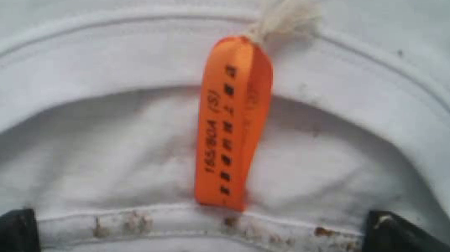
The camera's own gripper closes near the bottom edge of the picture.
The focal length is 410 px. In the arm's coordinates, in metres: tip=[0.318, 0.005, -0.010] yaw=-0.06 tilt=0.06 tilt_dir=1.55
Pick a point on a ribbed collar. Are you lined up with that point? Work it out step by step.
Ribbed collar: at (183, 241)
Spot straight below the gripper: (204, 231)
Offset right in the picture ≈ -0.006 m
Offset up in the picture ≈ -0.004 m
Picture right, in the arm's axes = (cos(yaw), sin(yaw)) = (cos(-0.06), sin(-0.06)) = (0.998, -0.060)
Picture up, in the arm's axes = (-sin(yaw), cos(yaw)) = (0.060, 0.998)
Move = offset right · picture right + offset up · picture up = -0.006 · (0.998, -0.060) + (-0.004) · (0.060, 0.998) = (-0.006, -0.004) m
Target = tip + move = (0.318, 0.005) + (-0.006, -0.004) = (0.312, 0.001) m
Length of the move = √((-0.006)² + (-0.004)²) = 0.007 m
Lined up (within 0.02 m)? 0.007 < 0.02, so yes
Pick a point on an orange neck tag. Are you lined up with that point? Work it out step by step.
Orange neck tag: at (233, 125)
Spot straight below the gripper: (204, 231)
Offset right in the picture ≈ 0.008 m
Offset up in the picture ≈ 0.036 m
Picture right, in the arm's axes = (cos(yaw), sin(yaw)) = (cos(-0.06), sin(-0.06)) = (0.998, -0.060)
Picture up, in the arm's axes = (-sin(yaw), cos(yaw)) = (0.060, 0.998)
Move = offset right · picture right + offset up · picture up = 0.008 · (0.998, -0.060) + 0.036 · (0.060, 0.998) = (0.010, 0.035) m
Target = tip + move = (0.318, 0.005) + (0.010, 0.035) = (0.328, 0.040) m
Length of the move = √(0.010² + 0.035²) = 0.036 m
Lined up (within 0.02 m)? 0.036 ≥ 0.02, so no
